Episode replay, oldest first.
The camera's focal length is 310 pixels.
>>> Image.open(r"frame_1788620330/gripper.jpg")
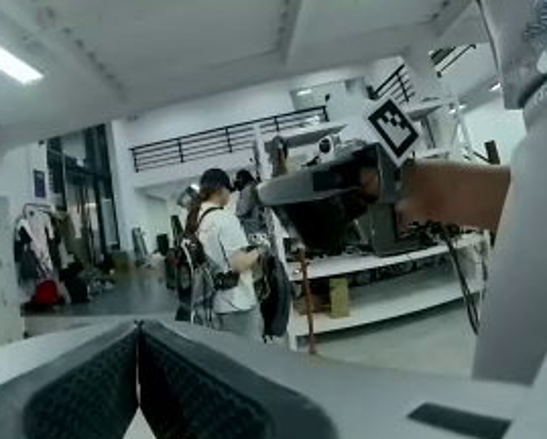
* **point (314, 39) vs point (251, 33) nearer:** point (251, 33)
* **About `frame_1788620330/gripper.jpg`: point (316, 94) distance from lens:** 8.6 m
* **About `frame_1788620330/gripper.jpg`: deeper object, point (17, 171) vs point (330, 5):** point (17, 171)
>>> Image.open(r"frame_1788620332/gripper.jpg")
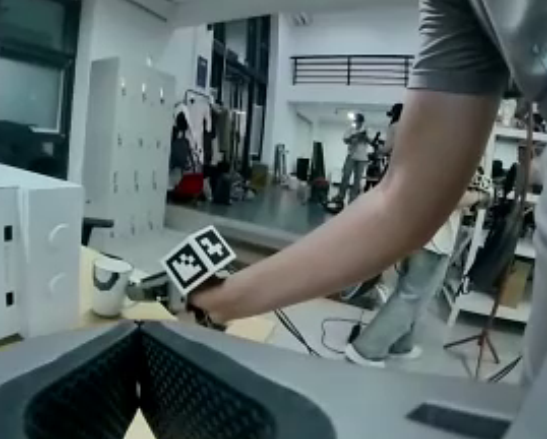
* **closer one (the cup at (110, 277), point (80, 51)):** the cup at (110, 277)
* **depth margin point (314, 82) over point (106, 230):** 3.4 m
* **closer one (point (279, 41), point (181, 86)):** point (181, 86)
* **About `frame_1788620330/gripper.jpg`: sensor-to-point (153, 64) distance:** 2.8 m
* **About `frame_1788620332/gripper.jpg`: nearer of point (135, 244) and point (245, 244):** point (135, 244)
